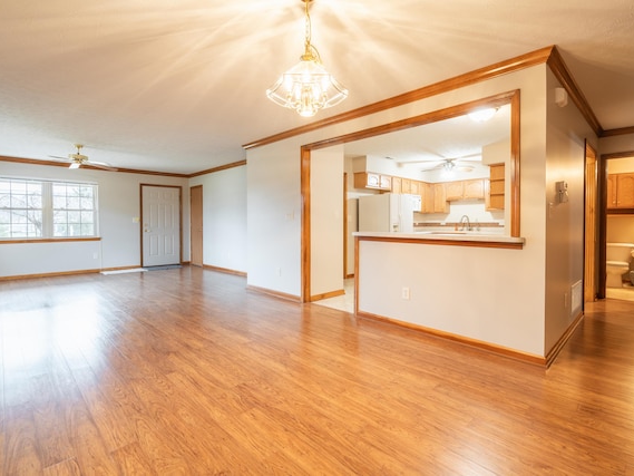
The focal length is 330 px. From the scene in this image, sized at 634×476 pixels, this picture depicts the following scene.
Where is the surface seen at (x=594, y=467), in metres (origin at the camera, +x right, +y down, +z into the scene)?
(1.28, 1.06, 1.54)

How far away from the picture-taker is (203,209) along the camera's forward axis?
8.37 m

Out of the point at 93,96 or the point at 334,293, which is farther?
the point at 334,293

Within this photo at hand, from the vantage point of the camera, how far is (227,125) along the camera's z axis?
4387mm

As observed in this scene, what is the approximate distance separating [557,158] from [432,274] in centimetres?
147

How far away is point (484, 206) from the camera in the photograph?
24.1 ft

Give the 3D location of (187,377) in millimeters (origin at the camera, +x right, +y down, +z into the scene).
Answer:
(-964, 1036, 2409)

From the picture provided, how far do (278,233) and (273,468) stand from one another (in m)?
3.83

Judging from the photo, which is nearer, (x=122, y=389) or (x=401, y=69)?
(x=122, y=389)

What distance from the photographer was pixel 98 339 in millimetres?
3163

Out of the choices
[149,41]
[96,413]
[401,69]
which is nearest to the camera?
[96,413]

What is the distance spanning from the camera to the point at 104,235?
24.9 ft

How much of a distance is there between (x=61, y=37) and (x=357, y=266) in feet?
11.2

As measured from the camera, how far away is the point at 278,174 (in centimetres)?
510

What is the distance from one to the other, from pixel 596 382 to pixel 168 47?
396cm

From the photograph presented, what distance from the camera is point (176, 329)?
3498mm

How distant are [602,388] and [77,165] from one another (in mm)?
7323

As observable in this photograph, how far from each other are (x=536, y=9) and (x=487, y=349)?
2538 millimetres

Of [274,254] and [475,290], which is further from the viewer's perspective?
[274,254]

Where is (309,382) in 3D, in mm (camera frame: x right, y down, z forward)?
(-57, 1036, 2336)

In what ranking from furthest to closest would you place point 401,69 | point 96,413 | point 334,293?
point 334,293
point 401,69
point 96,413

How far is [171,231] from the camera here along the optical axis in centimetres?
870

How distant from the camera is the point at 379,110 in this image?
145 inches
